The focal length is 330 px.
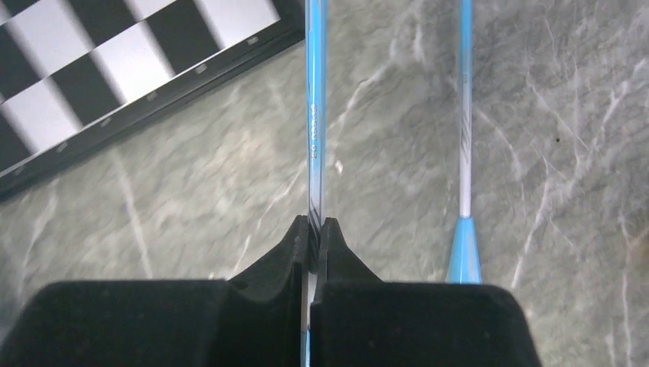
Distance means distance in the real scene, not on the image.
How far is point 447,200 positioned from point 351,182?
6.7 centimetres

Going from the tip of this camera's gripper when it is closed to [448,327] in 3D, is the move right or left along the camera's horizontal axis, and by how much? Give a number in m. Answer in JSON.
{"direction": "right", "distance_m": 0.017}

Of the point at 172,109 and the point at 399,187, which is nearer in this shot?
the point at 172,109

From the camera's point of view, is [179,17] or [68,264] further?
[68,264]

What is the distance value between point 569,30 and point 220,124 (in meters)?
0.228

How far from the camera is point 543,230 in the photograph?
232 millimetres

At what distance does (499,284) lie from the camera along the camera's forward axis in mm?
243

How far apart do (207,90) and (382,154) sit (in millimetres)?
118

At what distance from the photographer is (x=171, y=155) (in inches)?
9.09

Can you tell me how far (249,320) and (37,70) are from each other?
24.4 cm

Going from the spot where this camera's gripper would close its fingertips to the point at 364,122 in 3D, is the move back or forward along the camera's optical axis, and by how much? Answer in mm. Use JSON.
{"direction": "forward", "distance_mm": 71}

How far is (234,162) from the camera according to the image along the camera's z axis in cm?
23.0

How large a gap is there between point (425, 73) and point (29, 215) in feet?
0.999

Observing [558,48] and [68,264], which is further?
[68,264]

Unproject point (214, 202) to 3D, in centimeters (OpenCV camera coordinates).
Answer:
(-8.3, 1.5, 23.8)

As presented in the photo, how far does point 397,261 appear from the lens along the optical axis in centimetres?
24.2

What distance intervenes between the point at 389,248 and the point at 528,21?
17.0cm

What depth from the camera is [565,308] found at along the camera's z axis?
245mm

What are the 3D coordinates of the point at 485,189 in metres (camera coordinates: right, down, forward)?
(0.106, 0.006, 0.227)

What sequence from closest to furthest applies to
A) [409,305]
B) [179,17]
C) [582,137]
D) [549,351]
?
[409,305] → [179,17] → [582,137] → [549,351]

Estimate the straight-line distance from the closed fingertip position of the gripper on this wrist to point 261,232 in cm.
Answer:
10.4

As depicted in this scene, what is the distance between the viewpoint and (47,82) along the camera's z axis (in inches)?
7.93

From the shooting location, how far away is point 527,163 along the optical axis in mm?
221

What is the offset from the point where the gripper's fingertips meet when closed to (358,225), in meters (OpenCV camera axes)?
(0.026, 0.013, 0.088)

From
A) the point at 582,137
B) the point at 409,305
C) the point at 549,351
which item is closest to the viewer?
the point at 409,305

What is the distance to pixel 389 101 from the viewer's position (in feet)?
0.708

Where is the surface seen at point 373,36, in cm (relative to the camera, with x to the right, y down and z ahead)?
(2.7, -9.1, 20.7)
